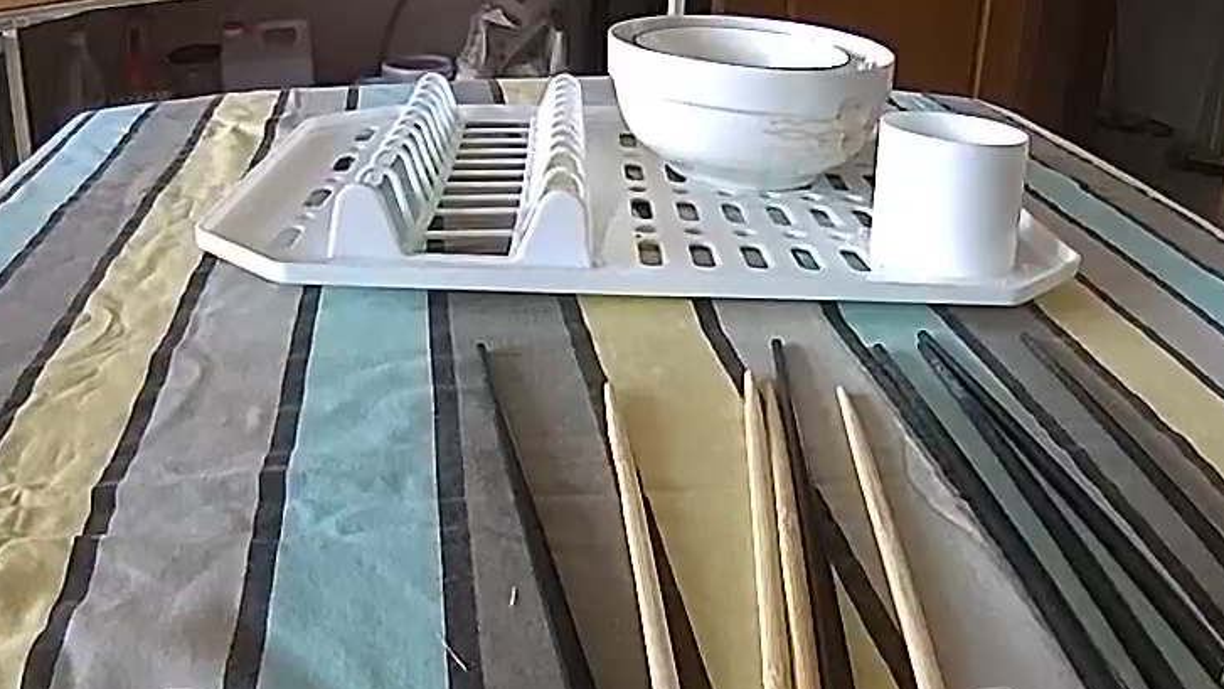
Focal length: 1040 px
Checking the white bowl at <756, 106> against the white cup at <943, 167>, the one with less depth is the white cup.
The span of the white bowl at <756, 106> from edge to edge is 6 inches.
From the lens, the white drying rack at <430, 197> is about 19 inches away.
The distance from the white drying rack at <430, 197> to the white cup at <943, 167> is 9 inches.
